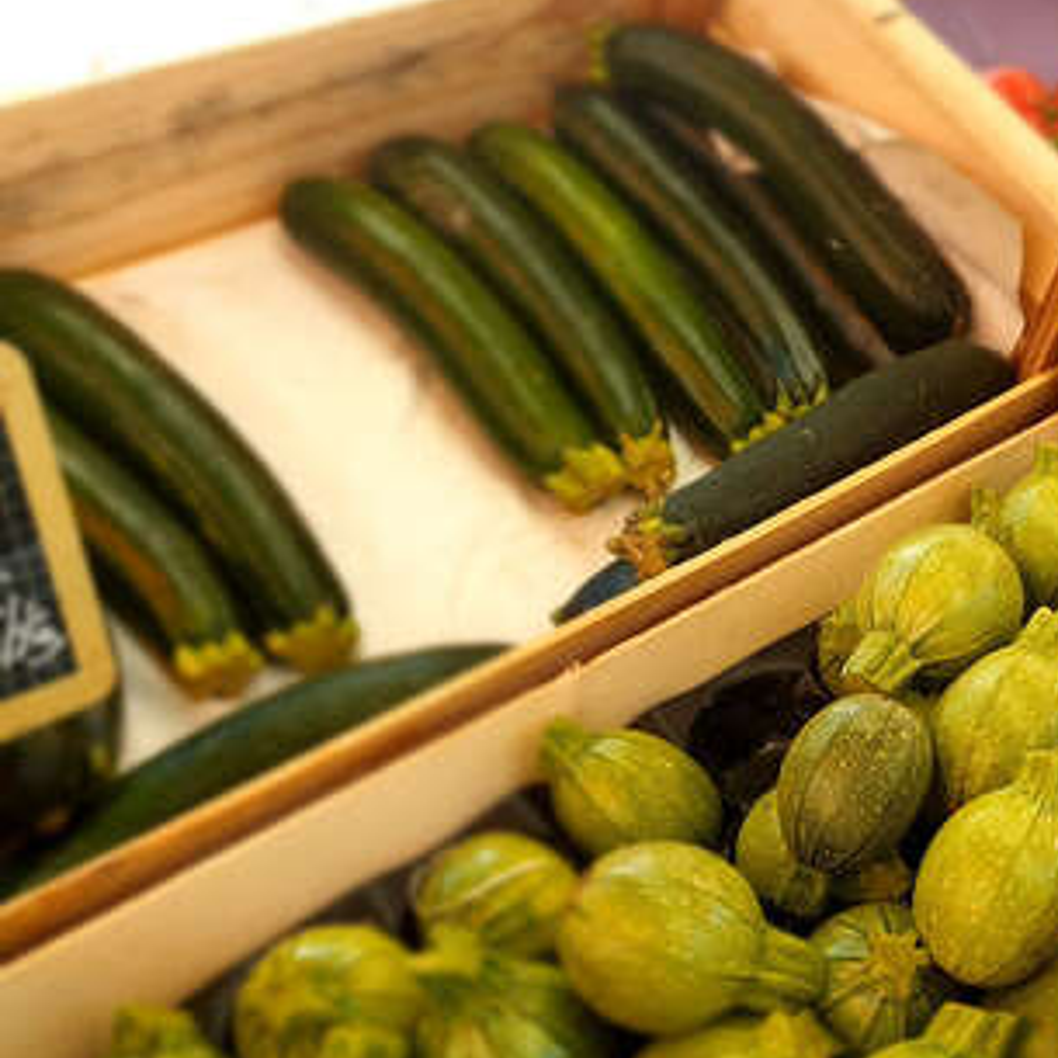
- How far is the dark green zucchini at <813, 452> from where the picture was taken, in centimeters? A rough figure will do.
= 82
